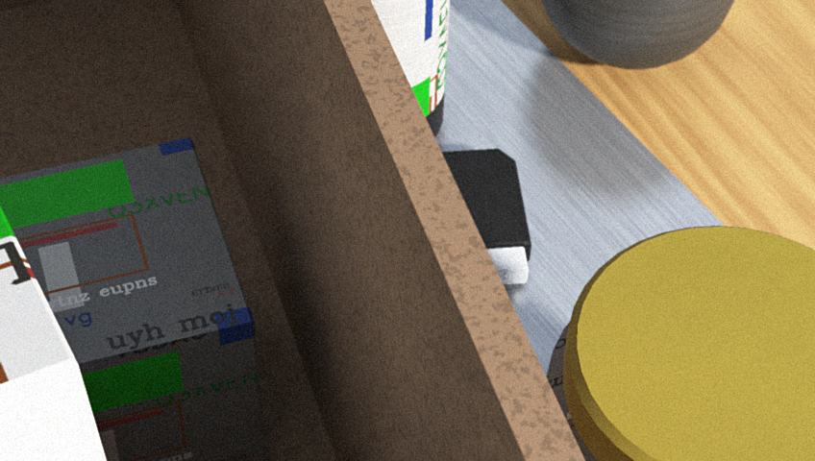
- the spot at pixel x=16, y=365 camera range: 27 cm.
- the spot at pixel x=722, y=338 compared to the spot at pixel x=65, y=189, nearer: The spot at pixel x=722, y=338.
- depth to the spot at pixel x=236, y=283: 41 cm.
